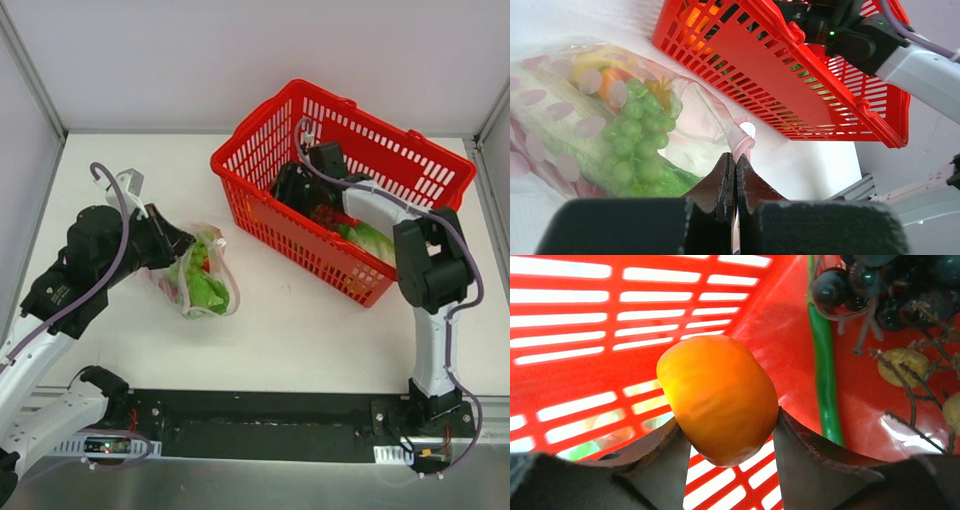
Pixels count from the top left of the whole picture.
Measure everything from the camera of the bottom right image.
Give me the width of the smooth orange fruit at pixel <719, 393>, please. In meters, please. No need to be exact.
0.05 m

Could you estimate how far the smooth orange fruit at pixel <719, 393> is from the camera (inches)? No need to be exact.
4 in

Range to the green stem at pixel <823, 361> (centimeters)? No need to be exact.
15 cm

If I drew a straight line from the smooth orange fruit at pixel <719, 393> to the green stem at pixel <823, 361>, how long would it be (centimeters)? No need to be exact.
8 cm

